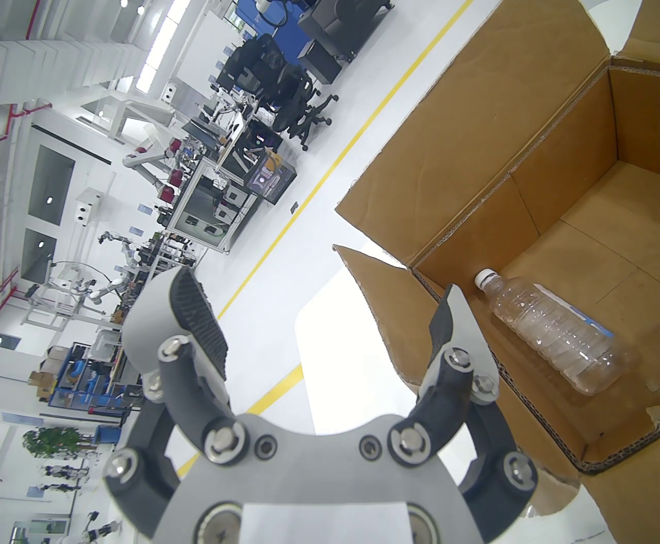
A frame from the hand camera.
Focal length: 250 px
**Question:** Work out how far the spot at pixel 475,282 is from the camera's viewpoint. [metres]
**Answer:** 0.36

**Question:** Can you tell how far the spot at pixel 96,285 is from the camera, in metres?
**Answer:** 4.70

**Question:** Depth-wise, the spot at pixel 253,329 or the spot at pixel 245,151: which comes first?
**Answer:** spot at pixel 253,329

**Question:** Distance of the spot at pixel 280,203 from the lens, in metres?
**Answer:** 2.83

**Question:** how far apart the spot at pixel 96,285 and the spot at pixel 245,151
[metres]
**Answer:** 4.34

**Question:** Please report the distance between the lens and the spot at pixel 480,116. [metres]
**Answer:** 0.24

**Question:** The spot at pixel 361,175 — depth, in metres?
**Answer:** 0.27

